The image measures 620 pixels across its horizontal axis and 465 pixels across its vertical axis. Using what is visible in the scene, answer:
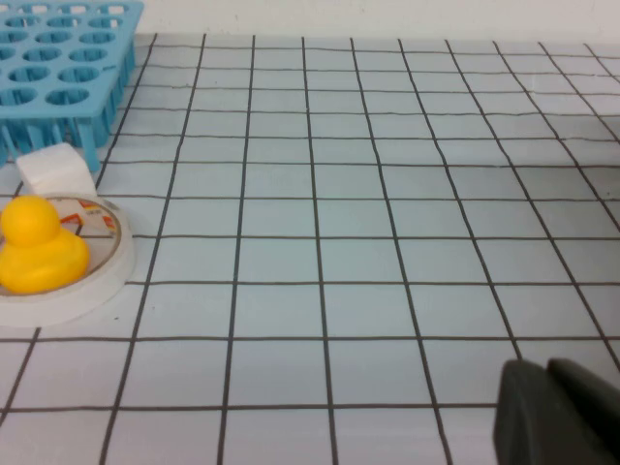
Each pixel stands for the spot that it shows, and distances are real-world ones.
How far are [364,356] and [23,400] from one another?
0.509ft

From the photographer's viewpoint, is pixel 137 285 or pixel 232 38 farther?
pixel 232 38

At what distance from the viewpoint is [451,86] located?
503 millimetres

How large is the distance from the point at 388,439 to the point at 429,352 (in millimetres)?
54

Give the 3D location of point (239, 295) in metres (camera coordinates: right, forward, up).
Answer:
(-0.033, 0.311, -0.030)

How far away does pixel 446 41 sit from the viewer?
573mm

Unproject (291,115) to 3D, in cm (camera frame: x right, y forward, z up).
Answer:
(-0.8, 45.2, 9.5)

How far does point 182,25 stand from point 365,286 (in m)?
0.353

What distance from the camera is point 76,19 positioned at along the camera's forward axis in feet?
1.481

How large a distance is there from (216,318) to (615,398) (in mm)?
225

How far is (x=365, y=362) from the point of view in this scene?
11.15 inches

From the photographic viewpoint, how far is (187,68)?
500 mm

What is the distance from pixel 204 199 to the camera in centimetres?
37.0

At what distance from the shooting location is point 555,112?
1.570ft

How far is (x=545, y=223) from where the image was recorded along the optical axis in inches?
14.63

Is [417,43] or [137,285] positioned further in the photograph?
[417,43]

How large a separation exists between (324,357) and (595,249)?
0.615ft

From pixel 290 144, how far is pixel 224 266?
132 millimetres

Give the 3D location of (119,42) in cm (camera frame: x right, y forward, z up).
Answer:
(-12.8, 41.7, 13.9)

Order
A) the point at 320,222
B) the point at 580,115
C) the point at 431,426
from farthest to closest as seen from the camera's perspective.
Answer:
the point at 580,115
the point at 320,222
the point at 431,426

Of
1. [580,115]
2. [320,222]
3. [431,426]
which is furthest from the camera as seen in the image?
[580,115]

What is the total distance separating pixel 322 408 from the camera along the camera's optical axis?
0.264 metres

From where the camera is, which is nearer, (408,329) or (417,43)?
(408,329)
